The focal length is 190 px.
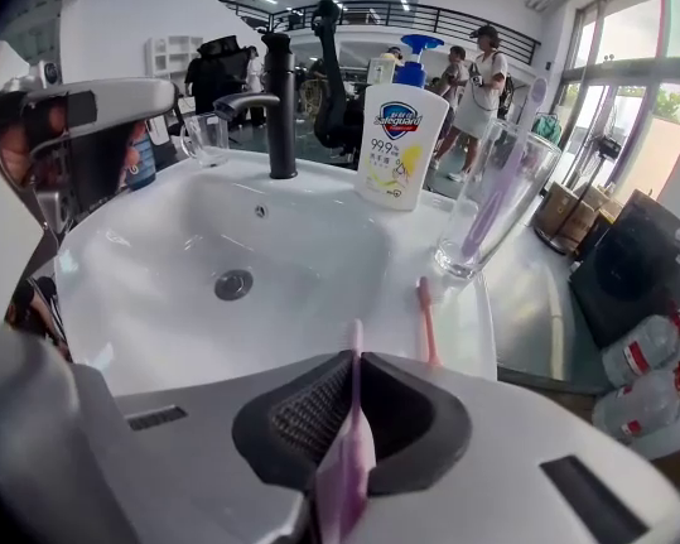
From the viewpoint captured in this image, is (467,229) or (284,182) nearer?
(467,229)

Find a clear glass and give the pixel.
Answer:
[496,200]

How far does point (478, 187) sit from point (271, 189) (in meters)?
0.256

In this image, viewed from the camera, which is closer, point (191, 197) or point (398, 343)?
point (398, 343)

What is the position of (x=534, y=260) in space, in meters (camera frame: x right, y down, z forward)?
(1.484, -0.062, 1.042)

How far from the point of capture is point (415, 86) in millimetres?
133

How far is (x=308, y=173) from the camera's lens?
28.9cm

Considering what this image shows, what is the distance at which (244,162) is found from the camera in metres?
0.319

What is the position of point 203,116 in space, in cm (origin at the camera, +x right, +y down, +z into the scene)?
(-27.2, -29.2, 26.2)

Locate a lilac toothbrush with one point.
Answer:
[348, 449]

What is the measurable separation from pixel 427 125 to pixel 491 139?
0.082 metres

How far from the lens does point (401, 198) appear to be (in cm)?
21.8

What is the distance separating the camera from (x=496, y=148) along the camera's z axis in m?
0.093

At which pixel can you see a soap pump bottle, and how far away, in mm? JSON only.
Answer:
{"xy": [398, 143], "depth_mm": 173}

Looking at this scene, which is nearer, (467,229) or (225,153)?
(467,229)

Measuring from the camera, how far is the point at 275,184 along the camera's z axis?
0.262m

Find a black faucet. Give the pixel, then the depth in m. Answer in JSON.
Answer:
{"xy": [279, 107], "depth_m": 0.203}

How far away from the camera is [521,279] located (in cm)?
91.5

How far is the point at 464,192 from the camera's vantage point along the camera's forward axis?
134 mm

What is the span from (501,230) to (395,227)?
11.3cm

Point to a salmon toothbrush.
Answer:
(427, 321)

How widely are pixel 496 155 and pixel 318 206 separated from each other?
20.0cm
